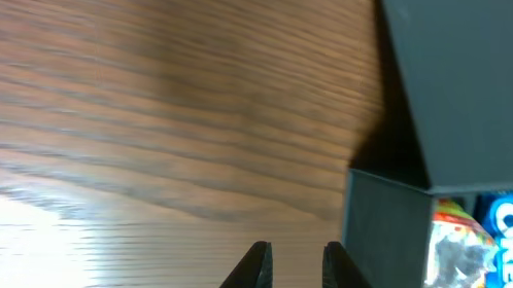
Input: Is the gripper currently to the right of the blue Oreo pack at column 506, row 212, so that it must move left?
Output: no
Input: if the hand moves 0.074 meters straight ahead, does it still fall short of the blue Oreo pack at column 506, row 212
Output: yes
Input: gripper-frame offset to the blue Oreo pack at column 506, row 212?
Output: 0.191 meters right / 0.118 meters down / 0.170 meters forward
